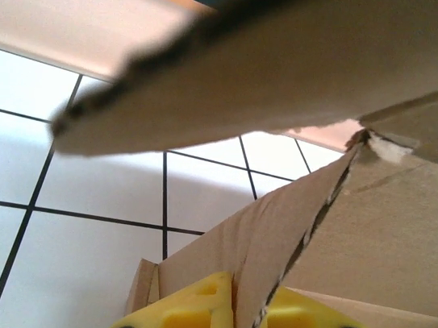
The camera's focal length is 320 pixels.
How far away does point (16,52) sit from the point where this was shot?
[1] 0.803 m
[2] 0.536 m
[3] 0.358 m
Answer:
3
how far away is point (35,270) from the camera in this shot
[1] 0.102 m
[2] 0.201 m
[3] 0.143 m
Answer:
2
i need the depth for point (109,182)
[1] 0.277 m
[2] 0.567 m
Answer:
1
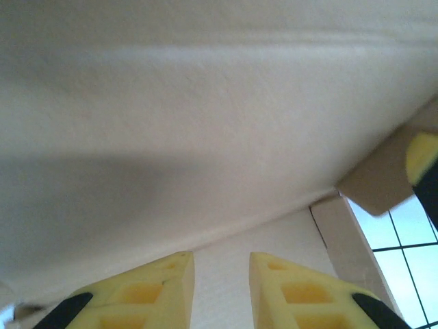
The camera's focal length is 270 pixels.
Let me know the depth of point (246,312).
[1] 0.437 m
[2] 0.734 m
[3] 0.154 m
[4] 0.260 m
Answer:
4
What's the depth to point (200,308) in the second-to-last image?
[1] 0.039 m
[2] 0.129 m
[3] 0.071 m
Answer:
3
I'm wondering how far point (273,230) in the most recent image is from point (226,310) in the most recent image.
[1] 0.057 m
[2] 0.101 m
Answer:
2
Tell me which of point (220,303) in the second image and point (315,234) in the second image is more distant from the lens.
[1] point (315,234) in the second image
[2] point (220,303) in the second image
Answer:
1
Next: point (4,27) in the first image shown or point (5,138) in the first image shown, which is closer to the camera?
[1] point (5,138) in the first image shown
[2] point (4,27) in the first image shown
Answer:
1
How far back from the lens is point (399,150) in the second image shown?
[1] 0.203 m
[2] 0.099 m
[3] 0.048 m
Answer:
1
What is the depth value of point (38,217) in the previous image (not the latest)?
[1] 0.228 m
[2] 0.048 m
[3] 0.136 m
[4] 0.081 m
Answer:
1
